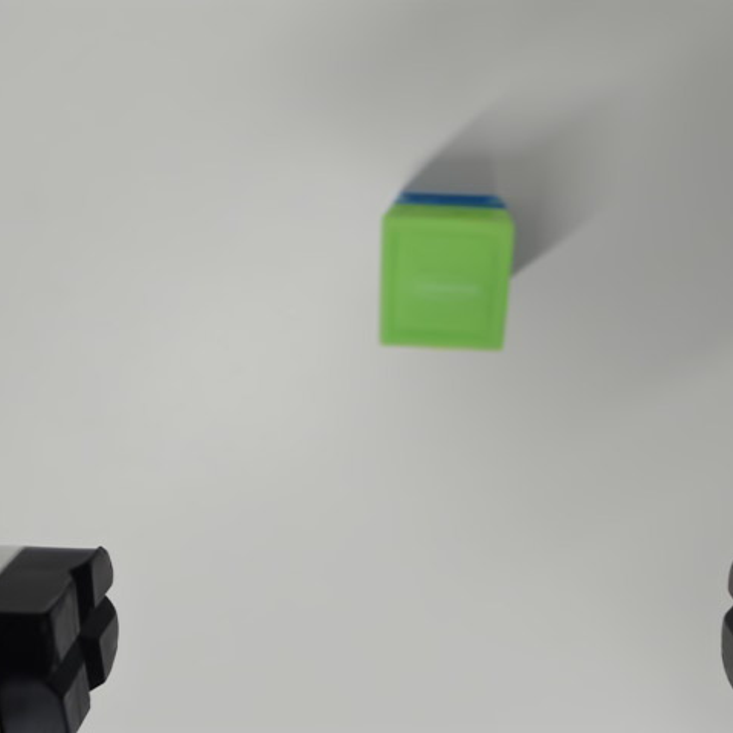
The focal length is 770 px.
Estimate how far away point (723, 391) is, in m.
0.447
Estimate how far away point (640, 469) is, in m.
0.463
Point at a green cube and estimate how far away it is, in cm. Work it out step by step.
Location: (446, 243)
Opposite edges: (383, 268), (510, 273)
Size in the image = sqrt((510 - 383)**2 + (273 - 268)**2) = 127 px
Actual size ~ 5.3 cm
Distance from the camera = focal length * actual size / size in the image = 770 * 5.3 / 127 = 32.1 cm
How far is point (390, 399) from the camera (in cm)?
45.2
